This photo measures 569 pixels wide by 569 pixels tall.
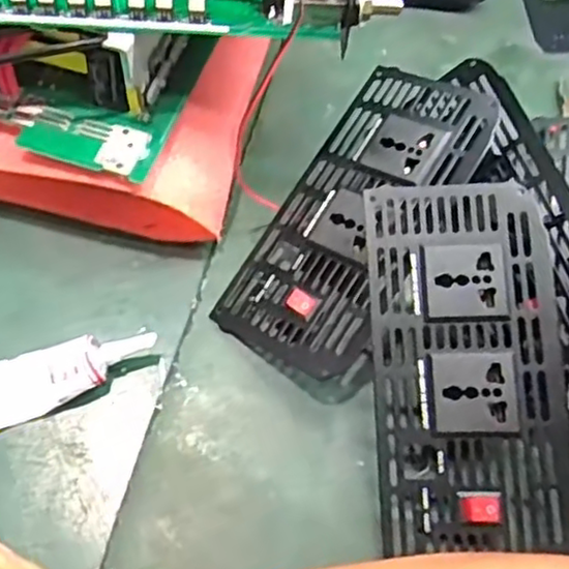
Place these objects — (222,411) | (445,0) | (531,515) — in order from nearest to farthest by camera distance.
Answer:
(531,515)
(222,411)
(445,0)

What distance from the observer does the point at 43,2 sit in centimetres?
36.0

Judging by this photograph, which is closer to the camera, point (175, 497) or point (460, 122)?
point (175, 497)

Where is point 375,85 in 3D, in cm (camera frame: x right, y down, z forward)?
(5.6, -12.4, 44.3)

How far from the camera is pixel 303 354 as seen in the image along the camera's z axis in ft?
1.268

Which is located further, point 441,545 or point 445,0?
point 445,0

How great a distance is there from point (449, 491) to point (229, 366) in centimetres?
13.0

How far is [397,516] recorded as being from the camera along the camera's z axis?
35.9 centimetres

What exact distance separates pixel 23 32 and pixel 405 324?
0.259 m

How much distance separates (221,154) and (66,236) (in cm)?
11.0

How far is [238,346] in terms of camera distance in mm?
404

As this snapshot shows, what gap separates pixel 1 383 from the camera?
1.228 ft

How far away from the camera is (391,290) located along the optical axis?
0.374 metres

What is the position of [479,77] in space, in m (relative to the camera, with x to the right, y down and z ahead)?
(0.117, -0.125, 0.430)

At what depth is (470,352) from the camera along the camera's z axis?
0.365 meters

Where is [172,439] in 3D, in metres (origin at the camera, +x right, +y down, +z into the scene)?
(-0.060, 0.082, 0.382)

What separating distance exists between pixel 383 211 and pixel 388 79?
0.354ft

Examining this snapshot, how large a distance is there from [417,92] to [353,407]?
0.190 meters

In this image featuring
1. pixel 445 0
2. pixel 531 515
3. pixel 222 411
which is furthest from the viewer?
pixel 445 0

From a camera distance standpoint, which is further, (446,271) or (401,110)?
(401,110)

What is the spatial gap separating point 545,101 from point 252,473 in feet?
1.029

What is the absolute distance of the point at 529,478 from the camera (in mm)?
354

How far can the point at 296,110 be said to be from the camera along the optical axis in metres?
0.488
